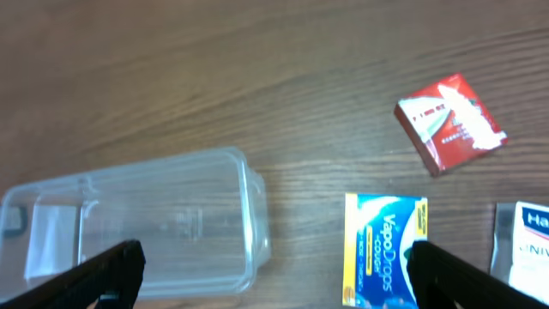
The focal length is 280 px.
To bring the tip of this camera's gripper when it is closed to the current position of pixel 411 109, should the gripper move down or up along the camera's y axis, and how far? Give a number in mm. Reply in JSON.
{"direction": "up", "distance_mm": 83}

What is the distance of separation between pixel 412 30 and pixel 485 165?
18.4cm

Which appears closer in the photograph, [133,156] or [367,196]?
[367,196]

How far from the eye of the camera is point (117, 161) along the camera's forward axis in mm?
431

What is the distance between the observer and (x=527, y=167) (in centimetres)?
28.7

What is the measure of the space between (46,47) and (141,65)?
24.0cm

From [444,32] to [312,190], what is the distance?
253mm

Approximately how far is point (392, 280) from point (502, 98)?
0.234 meters

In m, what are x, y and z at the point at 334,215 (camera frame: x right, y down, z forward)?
(0.073, 0.074, 0.329)

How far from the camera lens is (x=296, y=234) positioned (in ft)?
1.102

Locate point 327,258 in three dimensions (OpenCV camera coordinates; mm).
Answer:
(64, 122, 321)

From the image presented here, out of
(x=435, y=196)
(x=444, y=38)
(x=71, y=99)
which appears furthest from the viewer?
(x=71, y=99)

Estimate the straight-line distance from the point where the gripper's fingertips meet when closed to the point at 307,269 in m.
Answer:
0.254

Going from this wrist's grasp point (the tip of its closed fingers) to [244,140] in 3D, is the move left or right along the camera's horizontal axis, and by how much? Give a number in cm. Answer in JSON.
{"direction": "left", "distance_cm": 3.7}

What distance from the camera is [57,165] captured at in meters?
0.463

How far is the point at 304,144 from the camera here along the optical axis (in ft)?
1.169

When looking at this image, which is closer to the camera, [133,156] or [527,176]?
[527,176]

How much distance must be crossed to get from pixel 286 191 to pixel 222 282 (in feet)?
0.457

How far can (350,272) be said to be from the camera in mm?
285

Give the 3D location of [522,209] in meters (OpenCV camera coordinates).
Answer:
(0.227, 0.050, 0.249)

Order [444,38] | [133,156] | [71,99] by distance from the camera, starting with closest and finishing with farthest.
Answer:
[444,38] → [133,156] → [71,99]

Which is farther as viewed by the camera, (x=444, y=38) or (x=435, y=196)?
(x=444, y=38)

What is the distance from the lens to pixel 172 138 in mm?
412

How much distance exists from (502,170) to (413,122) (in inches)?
4.17

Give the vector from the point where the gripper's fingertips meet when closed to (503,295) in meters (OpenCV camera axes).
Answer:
(0.049, -0.005, -0.037)

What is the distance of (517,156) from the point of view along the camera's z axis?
29.1cm

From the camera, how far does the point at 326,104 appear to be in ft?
1.181
